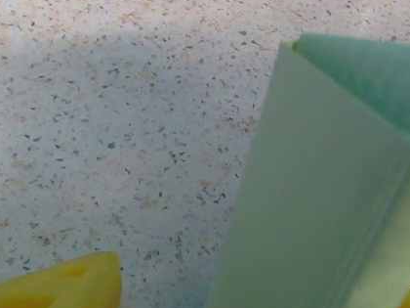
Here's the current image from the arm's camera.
Compared with the fingertips, the paper box @ (x=325, y=223) sits off to the side by 18 millimetres to the right.
For the fingers to point right at the paper box @ (x=325, y=223), the wrist-cam view says move up.
